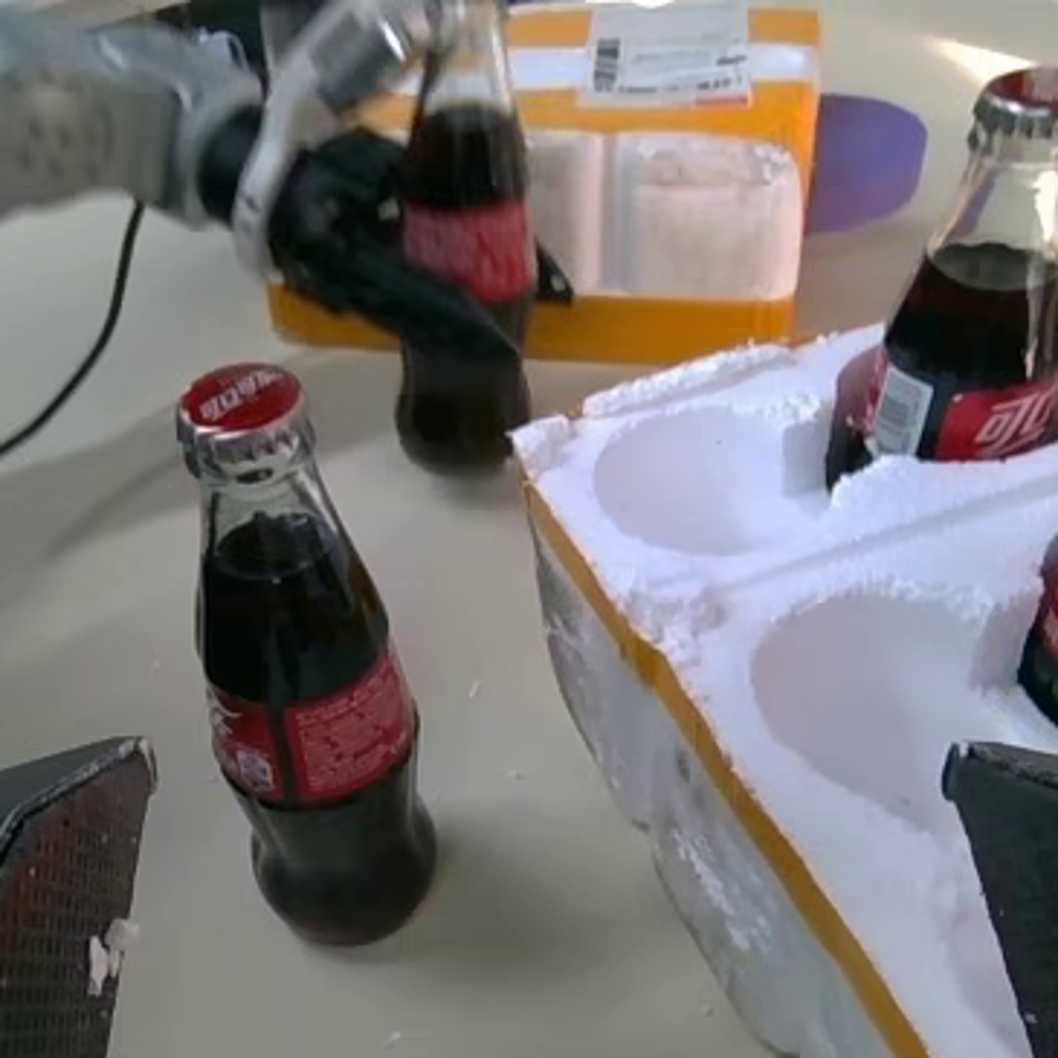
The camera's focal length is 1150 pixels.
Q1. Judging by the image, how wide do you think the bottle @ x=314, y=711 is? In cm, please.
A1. 5 centimetres

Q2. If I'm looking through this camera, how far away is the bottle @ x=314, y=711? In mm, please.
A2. 273 millimetres

